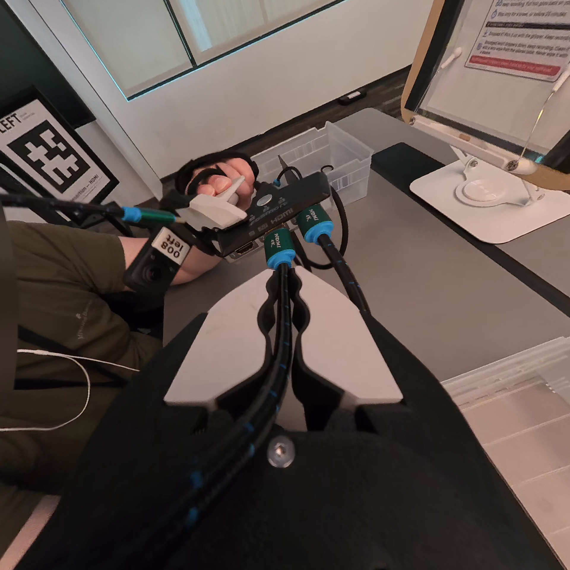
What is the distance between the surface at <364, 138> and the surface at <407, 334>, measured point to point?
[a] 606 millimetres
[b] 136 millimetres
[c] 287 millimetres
a
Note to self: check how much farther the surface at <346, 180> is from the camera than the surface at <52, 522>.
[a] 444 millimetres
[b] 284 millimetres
a
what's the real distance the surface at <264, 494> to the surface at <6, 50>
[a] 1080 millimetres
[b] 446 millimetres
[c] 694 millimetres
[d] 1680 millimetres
d
